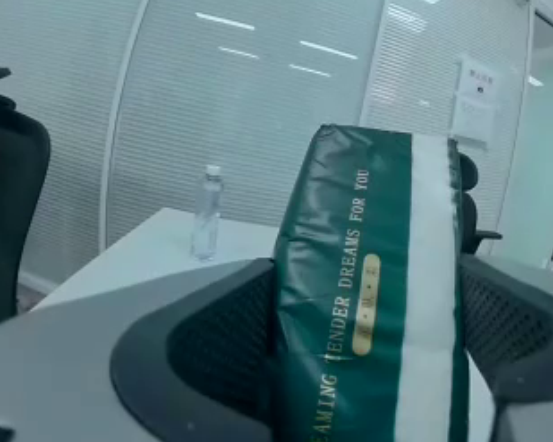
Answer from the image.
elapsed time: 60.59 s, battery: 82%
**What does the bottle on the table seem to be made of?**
It seems to be made of clear plastic.

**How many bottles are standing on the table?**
Just one.

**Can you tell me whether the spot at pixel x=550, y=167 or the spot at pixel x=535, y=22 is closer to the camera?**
The spot at pixel x=535, y=22

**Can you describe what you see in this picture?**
A green and white package with gold lettering is between my gripper's dark padded fingers, with a white table, a clear bottle, black chairs and glass partitions with blinds behind it.

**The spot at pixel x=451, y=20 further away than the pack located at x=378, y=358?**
Yes

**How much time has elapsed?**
60.59 seconds have elapsed.

